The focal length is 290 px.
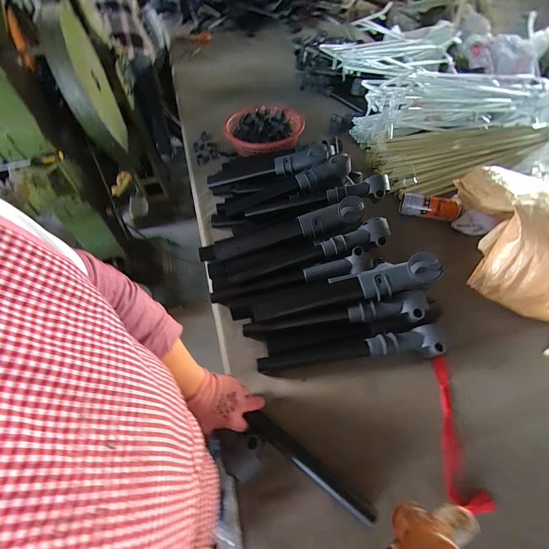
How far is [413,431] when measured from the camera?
52.4 cm

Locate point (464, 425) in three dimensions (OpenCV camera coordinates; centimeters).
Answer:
(34.9, 27.8, 52.6)

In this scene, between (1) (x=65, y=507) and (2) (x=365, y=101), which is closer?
(1) (x=65, y=507)

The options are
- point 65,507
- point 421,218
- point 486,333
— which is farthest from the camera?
point 421,218

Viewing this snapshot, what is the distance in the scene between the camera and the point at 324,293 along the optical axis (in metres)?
0.62

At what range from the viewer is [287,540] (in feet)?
1.44

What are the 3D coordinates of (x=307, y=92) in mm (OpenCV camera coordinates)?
(161, -897, 1405)

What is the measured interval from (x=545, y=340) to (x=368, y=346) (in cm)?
40.5

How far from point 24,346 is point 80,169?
1.29m

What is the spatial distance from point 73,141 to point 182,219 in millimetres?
899

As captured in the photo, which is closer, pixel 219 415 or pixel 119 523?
pixel 119 523

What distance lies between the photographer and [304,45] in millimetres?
1583

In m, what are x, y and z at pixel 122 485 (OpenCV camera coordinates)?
(-0.099, 0.137, 0.186)

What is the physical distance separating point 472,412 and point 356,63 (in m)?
1.48

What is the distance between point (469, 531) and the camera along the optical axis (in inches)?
11.38

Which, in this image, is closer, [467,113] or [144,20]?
[467,113]

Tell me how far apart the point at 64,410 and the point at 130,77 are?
190.7 centimetres

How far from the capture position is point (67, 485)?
0.16 m

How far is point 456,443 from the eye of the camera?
1.670 feet

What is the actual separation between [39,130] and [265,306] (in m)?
1.04

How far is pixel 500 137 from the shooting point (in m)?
1.01

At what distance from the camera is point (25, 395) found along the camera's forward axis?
0.17 meters

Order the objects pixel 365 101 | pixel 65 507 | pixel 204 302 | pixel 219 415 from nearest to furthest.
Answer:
pixel 65 507, pixel 219 415, pixel 365 101, pixel 204 302
